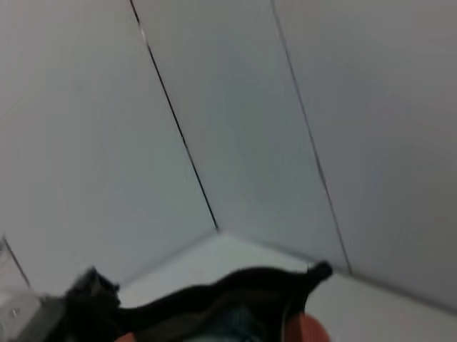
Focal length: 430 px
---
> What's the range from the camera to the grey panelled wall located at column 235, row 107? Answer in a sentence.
The distance from the camera to the grey panelled wall located at column 235, row 107 is 726 millimeters.
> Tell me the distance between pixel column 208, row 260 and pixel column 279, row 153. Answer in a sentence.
The actual distance between pixel column 208, row 260 and pixel column 279, row 153 is close to 370 millimeters.
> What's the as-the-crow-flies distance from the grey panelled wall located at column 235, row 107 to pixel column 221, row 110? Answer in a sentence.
The direct distance between the grey panelled wall located at column 235, row 107 and pixel column 221, row 110 works out to 49 millimeters.
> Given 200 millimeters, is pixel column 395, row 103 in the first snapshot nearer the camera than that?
no
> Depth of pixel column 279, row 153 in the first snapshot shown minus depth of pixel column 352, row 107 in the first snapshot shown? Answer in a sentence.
The front-to-back separation from pixel column 352, row 107 in the first snapshot shown back to pixel column 279, row 153 in the first snapshot shown is 156 millimeters.
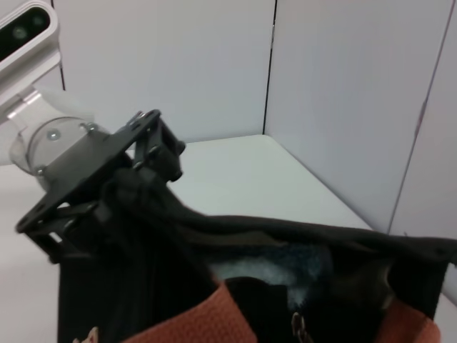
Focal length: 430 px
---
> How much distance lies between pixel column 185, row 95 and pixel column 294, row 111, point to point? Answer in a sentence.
In the real scene, pixel column 185, row 95 and pixel column 294, row 111 are separated by 213 millimeters, point to point.
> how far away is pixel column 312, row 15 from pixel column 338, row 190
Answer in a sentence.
The estimated distance from pixel column 312, row 15 to pixel column 338, row 190 is 294 millimeters.
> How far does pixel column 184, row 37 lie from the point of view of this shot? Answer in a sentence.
Pixel column 184, row 37 has a depth from the camera of 788 millimeters.
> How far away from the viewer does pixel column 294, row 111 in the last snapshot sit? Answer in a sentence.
The camera is separated from pixel column 294, row 111 in the last snapshot by 822 millimeters.
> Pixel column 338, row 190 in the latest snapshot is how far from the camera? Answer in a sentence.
The range from the camera to pixel column 338, row 190 in the latest snapshot is 730 millimeters.
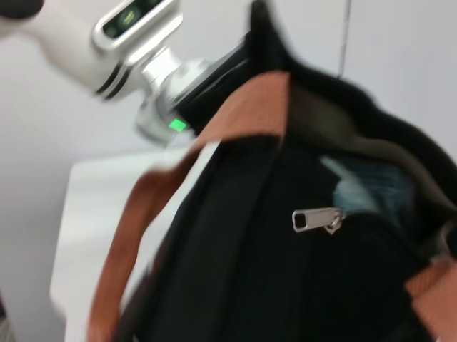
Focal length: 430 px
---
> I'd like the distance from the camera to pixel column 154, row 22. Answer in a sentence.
The camera is separated from pixel column 154, row 22 by 355 millimeters.
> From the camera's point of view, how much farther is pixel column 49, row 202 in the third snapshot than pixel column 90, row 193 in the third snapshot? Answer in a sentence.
Pixel column 49, row 202 in the third snapshot is farther from the camera than pixel column 90, row 193 in the third snapshot by 139 millimeters.
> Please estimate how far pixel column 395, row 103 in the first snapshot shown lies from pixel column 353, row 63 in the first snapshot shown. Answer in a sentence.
The vector from pixel column 395, row 103 in the first snapshot shown to pixel column 353, row 63 in the first snapshot shown has a length of 67 millimeters.
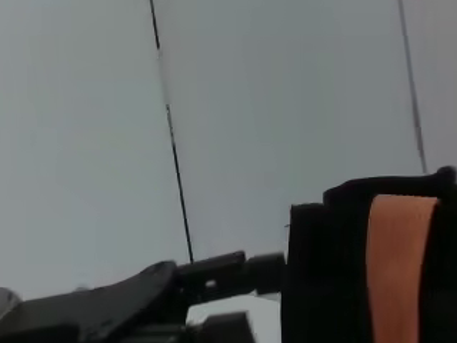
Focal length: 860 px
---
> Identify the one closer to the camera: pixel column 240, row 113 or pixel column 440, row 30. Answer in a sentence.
In the comparison between pixel column 240, row 113 and pixel column 440, row 30, the closer to the camera is pixel column 440, row 30.
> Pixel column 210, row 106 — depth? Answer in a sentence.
The camera's distance to pixel column 210, row 106 comes out to 1007 millimeters.
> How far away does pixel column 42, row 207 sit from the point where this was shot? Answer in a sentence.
The depth at pixel column 42, row 207 is 981 millimeters.
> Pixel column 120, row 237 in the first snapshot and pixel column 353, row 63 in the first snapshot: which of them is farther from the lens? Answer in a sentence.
Of pixel column 120, row 237 in the first snapshot and pixel column 353, row 63 in the first snapshot, the more remote from the camera is pixel column 120, row 237 in the first snapshot.
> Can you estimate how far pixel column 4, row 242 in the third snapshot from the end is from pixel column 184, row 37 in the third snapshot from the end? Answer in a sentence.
The actual distance between pixel column 184, row 37 in the third snapshot from the end and pixel column 4, row 242 in the third snapshot from the end is close to 451 millimeters.
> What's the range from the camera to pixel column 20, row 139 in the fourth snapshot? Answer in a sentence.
The depth at pixel column 20, row 139 in the fourth snapshot is 963 millimeters.
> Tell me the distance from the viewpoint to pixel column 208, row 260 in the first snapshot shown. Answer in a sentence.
Relative to the camera, pixel column 208, row 260 in the first snapshot shown sits at a depth of 946 millimeters.
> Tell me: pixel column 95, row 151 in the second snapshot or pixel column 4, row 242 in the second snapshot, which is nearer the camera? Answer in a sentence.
Between pixel column 95, row 151 in the second snapshot and pixel column 4, row 242 in the second snapshot, the one more in the foreground is pixel column 95, row 151 in the second snapshot.
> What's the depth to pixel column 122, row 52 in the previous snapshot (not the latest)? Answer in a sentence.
Pixel column 122, row 52 in the previous snapshot (not the latest) lies at roughly 359 millimeters from the camera.
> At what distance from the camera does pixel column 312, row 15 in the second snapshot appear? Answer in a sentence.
The camera sees pixel column 312, row 15 in the second snapshot at a depth of 721 millimeters.
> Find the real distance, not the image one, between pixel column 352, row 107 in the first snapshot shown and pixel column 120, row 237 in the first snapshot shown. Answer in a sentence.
distance from pixel column 352, row 107 in the first snapshot shown to pixel column 120, row 237 in the first snapshot shown is roughly 562 millimeters
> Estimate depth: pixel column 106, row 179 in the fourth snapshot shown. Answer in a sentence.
In camera coordinates, pixel column 106, row 179 in the fourth snapshot shown has a depth of 1026 millimeters.
